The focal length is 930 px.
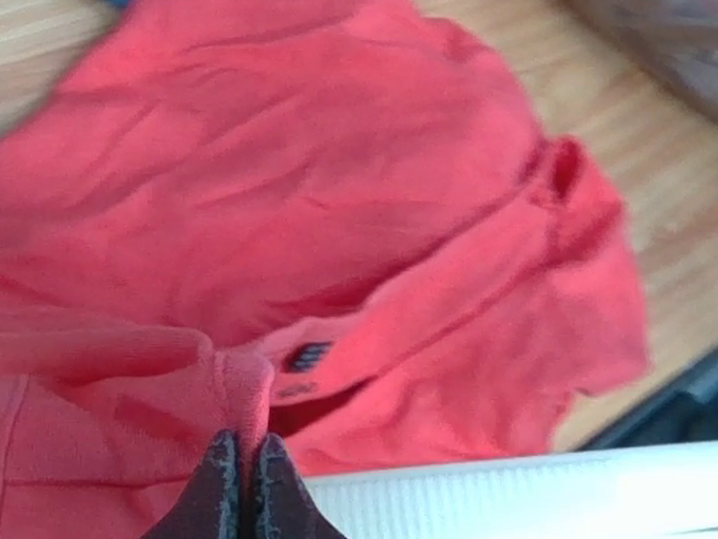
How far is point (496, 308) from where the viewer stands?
1.234ft

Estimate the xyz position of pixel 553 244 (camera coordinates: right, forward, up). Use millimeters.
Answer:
(82, 415, 10)

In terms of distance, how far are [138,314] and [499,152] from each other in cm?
16.3

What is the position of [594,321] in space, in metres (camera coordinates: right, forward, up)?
(0.097, 0.402, -0.023)

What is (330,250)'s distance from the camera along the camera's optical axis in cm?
35.5

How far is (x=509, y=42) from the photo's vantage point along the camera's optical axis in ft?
1.69

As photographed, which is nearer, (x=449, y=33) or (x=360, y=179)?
(x=360, y=179)

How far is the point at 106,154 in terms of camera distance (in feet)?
1.14

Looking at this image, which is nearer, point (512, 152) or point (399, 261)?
point (399, 261)

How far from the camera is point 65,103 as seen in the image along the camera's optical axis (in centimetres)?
34.9

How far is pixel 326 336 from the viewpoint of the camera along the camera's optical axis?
31.6 centimetres

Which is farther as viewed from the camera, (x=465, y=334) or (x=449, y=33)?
(x=449, y=33)

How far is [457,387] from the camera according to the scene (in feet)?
1.18

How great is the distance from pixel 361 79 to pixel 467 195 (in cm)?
6.4

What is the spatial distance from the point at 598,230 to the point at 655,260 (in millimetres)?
143

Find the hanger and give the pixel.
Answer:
(701,482)

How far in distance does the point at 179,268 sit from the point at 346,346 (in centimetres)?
6.6

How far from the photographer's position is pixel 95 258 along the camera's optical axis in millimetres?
324
